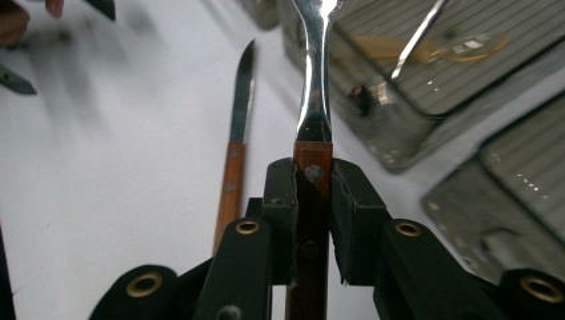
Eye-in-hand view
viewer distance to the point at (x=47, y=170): 0.239 m.
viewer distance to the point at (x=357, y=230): 0.071 m.
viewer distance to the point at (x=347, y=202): 0.075 m.
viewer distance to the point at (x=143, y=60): 0.279 m.
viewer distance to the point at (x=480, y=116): 0.192 m.
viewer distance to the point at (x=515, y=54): 0.237 m.
